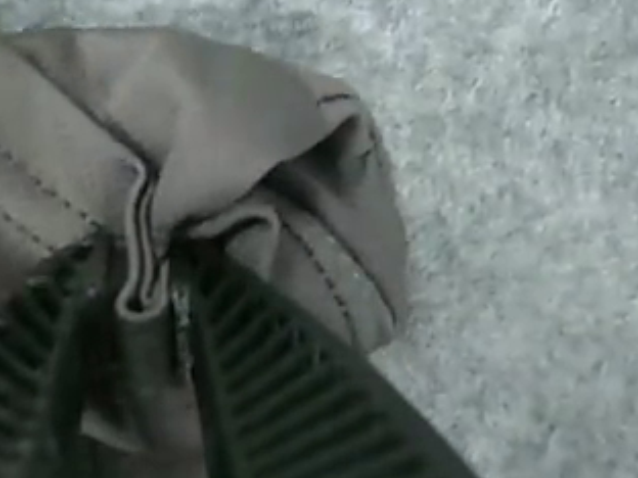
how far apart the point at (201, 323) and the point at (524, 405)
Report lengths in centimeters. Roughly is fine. 7 centimeters.
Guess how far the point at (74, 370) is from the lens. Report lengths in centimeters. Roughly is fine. 11 centimeters.
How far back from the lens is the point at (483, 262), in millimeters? 153 millimeters.
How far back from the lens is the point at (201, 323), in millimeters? 115 millimeters.
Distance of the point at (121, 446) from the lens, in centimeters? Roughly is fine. 14 centimeters.
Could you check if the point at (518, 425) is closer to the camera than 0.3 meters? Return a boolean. True
